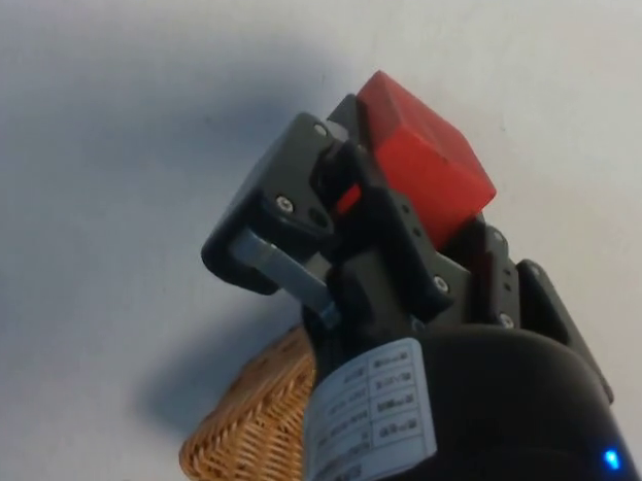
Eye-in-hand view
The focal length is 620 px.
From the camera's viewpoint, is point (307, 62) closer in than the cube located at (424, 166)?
nope
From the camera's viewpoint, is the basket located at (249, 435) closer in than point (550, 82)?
nope
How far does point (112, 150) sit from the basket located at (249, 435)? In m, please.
around 0.217 meters
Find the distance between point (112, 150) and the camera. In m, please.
around 0.313 meters
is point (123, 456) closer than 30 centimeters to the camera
nope
